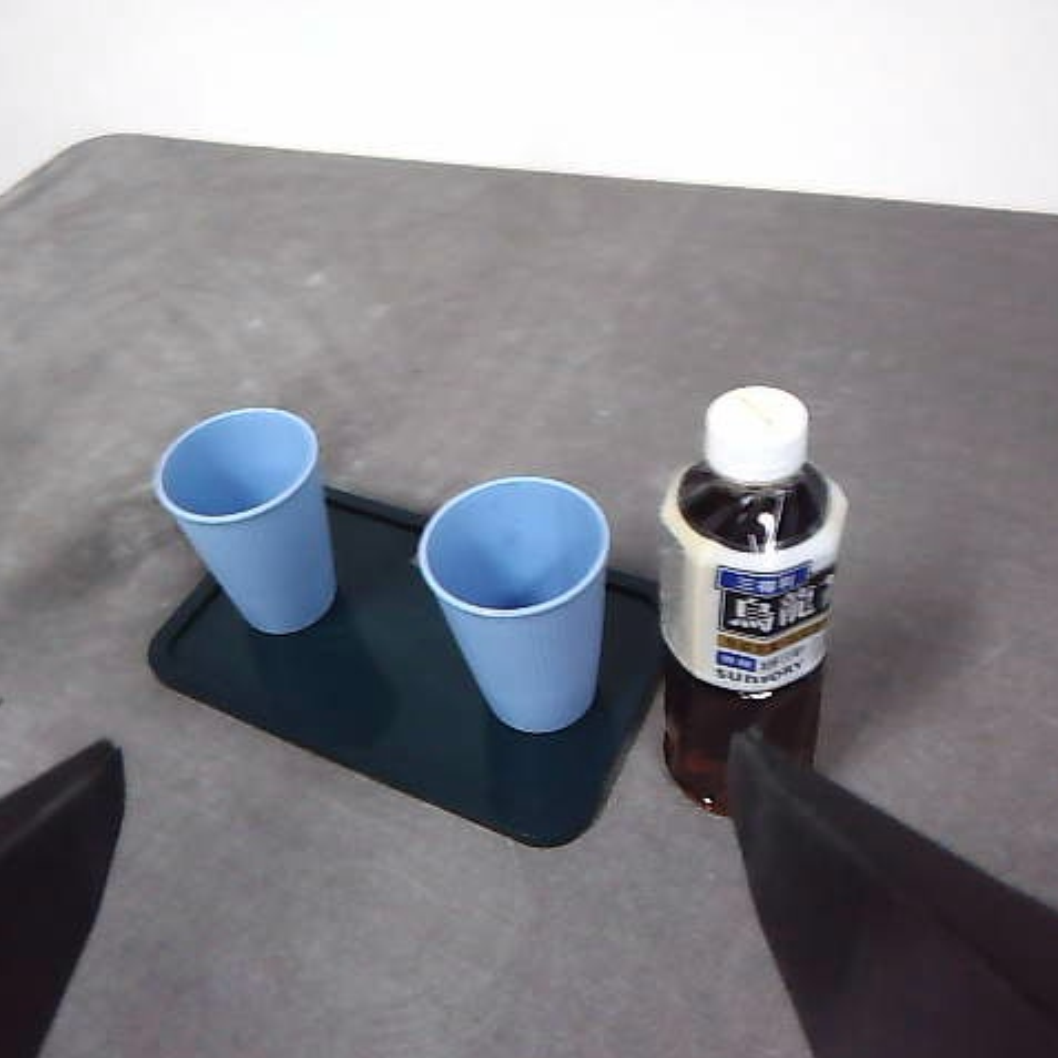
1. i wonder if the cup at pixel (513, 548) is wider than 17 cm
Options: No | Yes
No
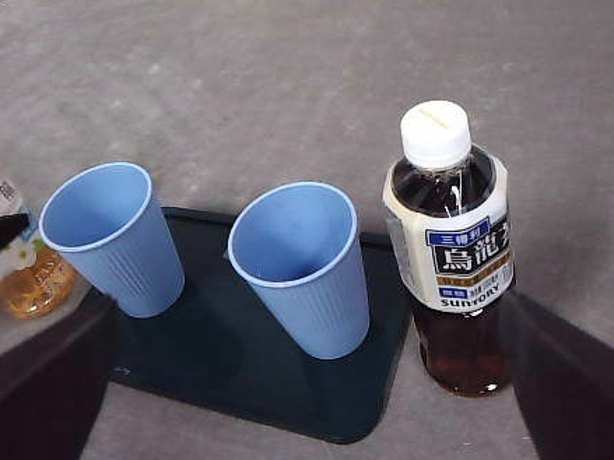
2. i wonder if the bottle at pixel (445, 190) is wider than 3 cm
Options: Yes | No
Yes
